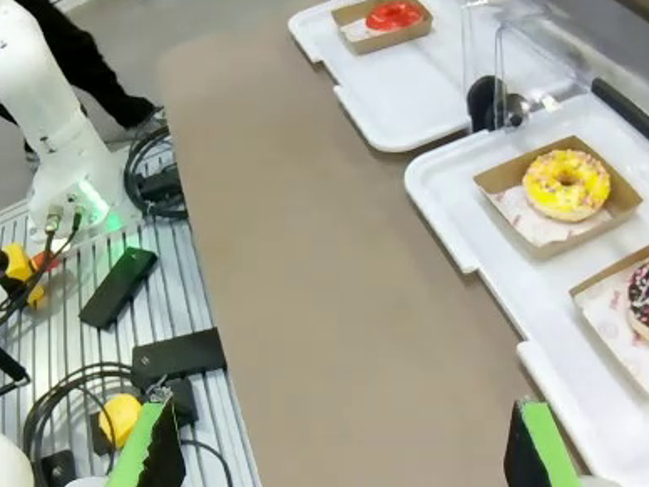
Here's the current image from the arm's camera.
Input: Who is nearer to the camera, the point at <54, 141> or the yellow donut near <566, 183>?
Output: the yellow donut near <566, 183>
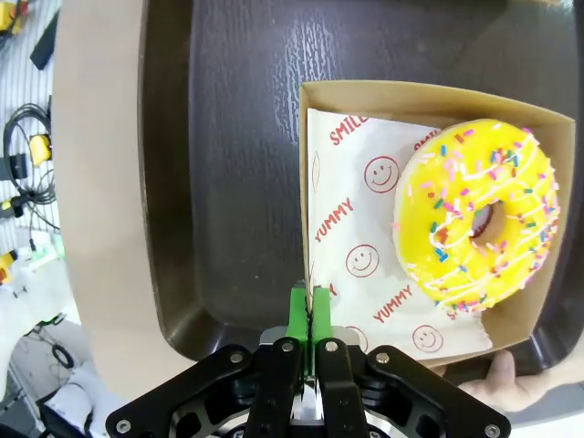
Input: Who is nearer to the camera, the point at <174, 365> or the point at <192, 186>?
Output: the point at <192, 186>
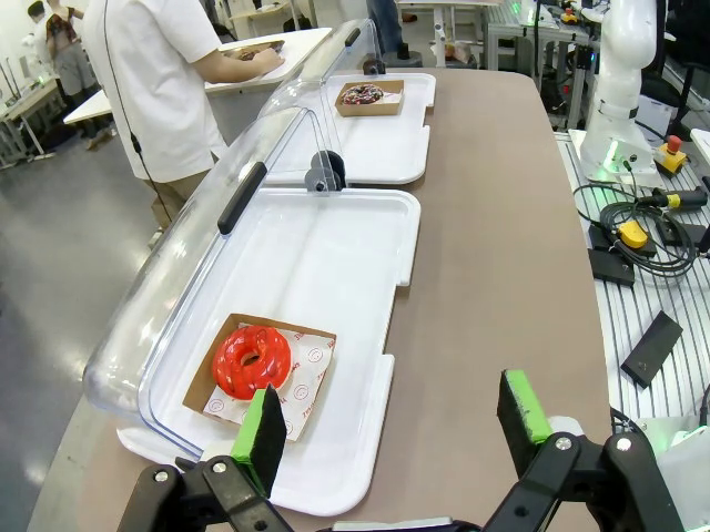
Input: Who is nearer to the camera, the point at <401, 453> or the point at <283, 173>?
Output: the point at <401, 453>
